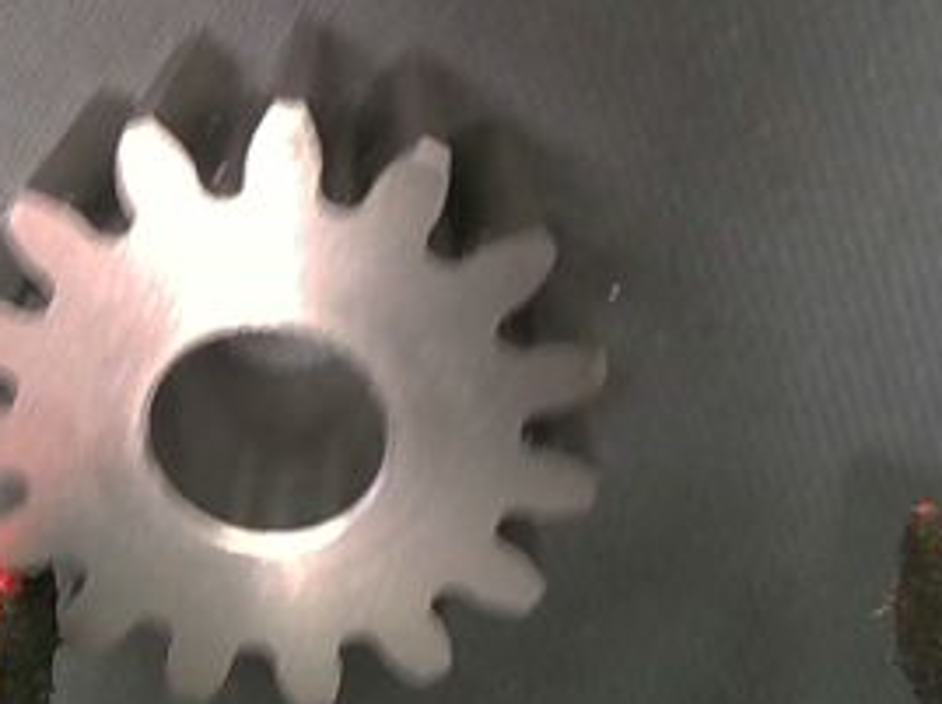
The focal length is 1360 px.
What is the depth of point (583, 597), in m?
0.11
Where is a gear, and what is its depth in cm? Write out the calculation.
Location: (323, 302)
Opposite edges: (27, 268), (501, 524)
Size in the image = √((501 − 27)² + (524 − 268)²) = 539 px
Real size ≈ 3.4 cm
Distance from the camera = focal length × real size / size in the image = 1360 × 3.4 / 539 = 8.6 cm
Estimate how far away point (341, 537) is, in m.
0.09
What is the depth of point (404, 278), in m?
0.08
